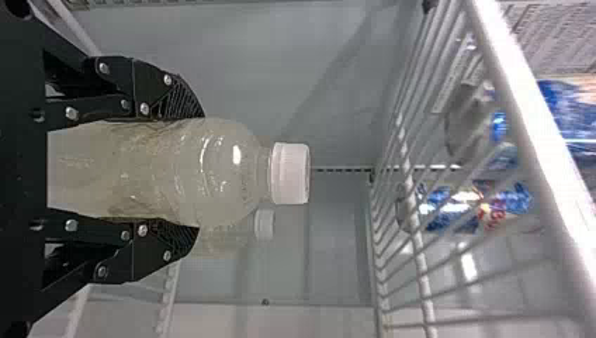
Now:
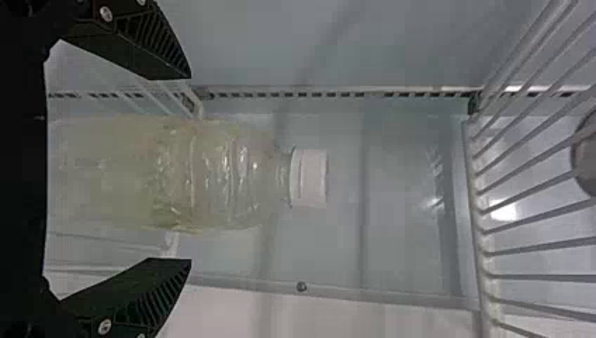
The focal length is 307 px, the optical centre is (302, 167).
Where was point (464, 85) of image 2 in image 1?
[365, 163]
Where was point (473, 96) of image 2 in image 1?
[372, 171]
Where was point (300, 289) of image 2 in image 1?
[264, 303]
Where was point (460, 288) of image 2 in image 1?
[369, 296]
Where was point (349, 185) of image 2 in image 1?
[297, 230]
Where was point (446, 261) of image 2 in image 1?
[360, 278]
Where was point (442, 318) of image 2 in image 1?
[355, 314]
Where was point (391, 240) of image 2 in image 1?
[325, 266]
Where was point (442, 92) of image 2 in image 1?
[352, 168]
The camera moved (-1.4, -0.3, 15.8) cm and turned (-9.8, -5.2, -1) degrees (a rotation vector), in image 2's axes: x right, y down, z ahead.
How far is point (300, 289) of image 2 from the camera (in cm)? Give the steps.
Same point in image 1: (264, 303)
Lens distortion: small
With the camera's turn undone = (264, 303) rotated by (9.8, 5.2, 1) degrees = (292, 243)
Shift in y = 243 - 289 = -46 px
Pixels from centre = 243 - 167 = 76 px
Depth = (focal length * move down - pixels from centre * move ahead) / shift = (307 * (-0.3) - 76 * 15.8) / (-46) = (-92.1 - 1200.8) / (-46) = -1292.9 / (-46) = 28.1 cm
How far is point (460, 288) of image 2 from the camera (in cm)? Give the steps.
Same point in image 1: (369, 296)
Lens distortion: small
With the camera's turn undone = (369, 296) rotated by (9.8, 5.2, 1) degrees = (393, 241)
Shift in x = 393 - 460 = -67 px
Pixels from centre = 393 - 302 = 91 px
Depth = (focal length * move right - pixels from centre * move ahead) / shift = (307 * (-1.4) - 91 * 15.8) / (-67) = (-429.8 - 1437.8) / (-67) = -1867.6 / (-67) = 27.9 cm
